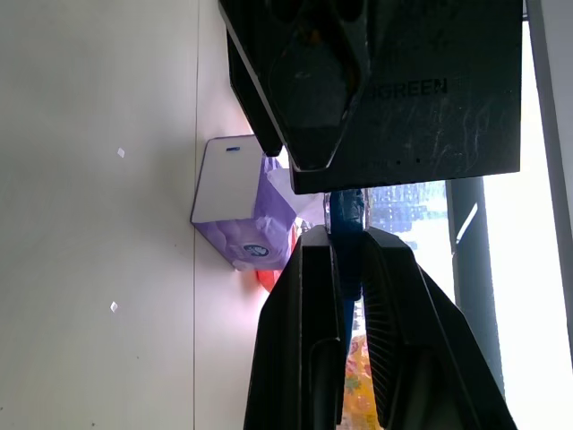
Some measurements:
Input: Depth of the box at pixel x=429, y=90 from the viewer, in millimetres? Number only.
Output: 73
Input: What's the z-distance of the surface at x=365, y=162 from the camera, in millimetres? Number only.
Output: 80
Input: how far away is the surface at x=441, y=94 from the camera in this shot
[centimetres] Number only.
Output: 7.2
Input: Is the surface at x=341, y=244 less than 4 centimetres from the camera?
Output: no
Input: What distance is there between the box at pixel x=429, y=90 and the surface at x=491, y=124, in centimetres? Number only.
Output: 1.4
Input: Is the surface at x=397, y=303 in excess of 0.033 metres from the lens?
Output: yes
